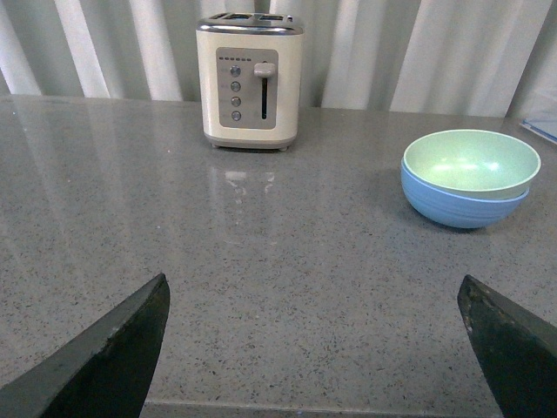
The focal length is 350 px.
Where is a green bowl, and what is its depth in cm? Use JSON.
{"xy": [471, 163], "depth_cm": 43.0}
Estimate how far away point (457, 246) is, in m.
0.36
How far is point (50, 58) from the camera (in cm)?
77.1
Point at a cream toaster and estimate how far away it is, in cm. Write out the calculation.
Pixel: (248, 51)
Opposite edges: (200, 77), (299, 83)
Size in pixels = √((299 − 200)² + (83 − 77)²) = 99 px
Actual size ≈ 14.0 cm
Depth = focal length × actual size ÷ size in pixels = 350 × 14.0 ÷ 99 = 49.5 cm
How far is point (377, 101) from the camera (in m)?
0.79
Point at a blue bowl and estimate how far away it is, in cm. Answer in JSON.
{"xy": [455, 211], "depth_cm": 34.9}
